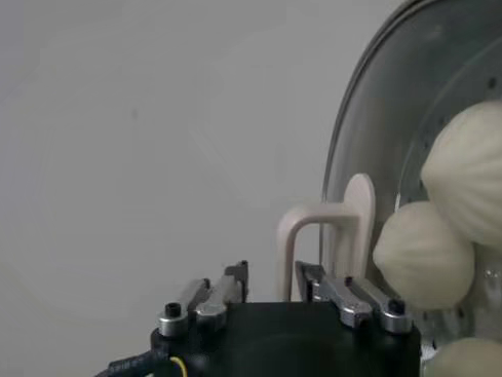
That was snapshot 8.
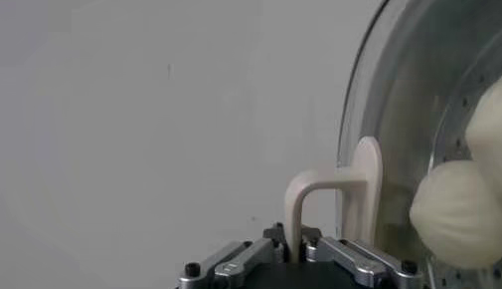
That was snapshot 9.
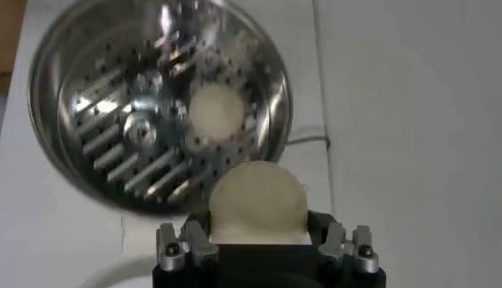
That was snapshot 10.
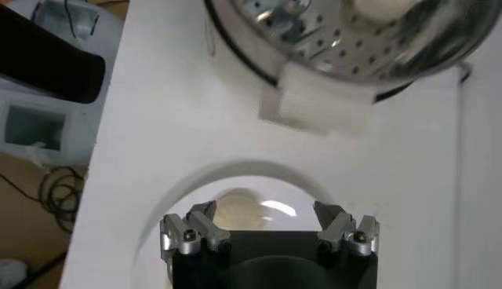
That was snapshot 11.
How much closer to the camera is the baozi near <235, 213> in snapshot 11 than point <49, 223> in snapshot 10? 9.6 centimetres
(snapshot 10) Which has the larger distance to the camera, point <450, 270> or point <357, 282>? Point <450, 270>
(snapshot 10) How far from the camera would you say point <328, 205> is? About 60.5 centimetres
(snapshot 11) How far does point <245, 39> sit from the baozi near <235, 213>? About 22.9 centimetres
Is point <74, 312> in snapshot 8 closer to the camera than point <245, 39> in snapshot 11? No
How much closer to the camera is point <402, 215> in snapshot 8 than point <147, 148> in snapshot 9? 26.2 centimetres
